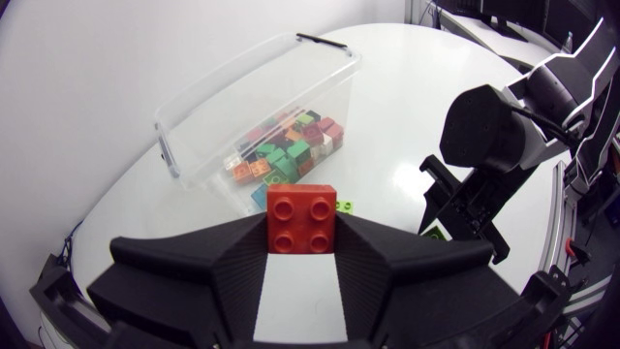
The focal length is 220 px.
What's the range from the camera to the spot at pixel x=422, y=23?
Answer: 102.3 centimeters
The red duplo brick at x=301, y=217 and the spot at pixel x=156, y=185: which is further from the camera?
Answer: The spot at pixel x=156, y=185
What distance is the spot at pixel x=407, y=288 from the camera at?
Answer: 3.8 centimeters
